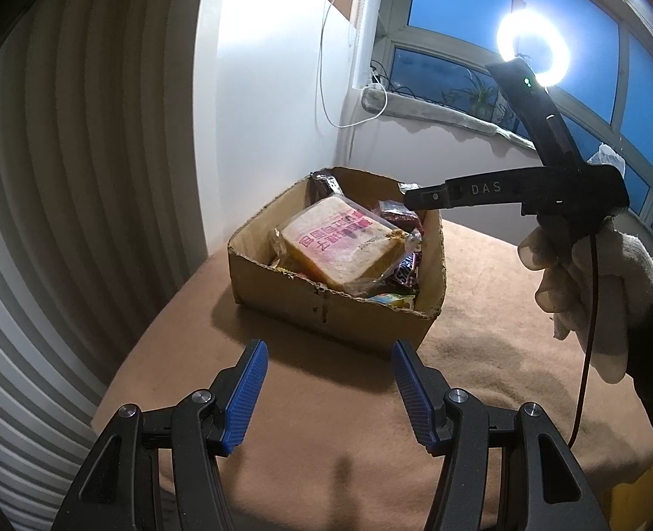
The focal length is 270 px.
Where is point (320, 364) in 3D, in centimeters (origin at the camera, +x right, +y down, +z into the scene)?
(-0.5, 7.7, 19.7)

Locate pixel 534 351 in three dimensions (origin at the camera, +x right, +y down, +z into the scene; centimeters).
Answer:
(23.2, 9.3, 22.1)

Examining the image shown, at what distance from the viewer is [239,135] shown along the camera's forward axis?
288mm

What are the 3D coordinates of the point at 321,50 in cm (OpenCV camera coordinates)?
(-1.1, -43.2, 40.8)

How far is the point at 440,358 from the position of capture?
0.687 feet

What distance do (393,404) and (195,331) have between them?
0.173 m

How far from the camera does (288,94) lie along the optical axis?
1.201ft

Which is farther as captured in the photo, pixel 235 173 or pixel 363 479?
pixel 235 173

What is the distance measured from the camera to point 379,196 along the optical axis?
391mm

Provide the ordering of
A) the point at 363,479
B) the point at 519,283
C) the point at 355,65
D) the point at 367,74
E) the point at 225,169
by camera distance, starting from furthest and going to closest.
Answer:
the point at 367,74
the point at 355,65
the point at 519,283
the point at 225,169
the point at 363,479

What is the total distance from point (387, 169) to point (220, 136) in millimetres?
661

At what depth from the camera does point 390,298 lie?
22.2 centimetres

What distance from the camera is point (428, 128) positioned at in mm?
694

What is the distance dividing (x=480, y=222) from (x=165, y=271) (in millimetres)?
896

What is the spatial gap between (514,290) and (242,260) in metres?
0.344

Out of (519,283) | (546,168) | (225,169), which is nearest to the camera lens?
(546,168)

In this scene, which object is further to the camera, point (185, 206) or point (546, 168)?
point (185, 206)

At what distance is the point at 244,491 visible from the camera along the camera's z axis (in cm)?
11.4

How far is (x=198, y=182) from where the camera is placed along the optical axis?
0.767 ft

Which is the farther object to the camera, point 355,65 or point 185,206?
point 355,65

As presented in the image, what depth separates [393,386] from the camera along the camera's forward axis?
7.34 inches

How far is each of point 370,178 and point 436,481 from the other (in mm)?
378

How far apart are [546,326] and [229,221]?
1.448 ft
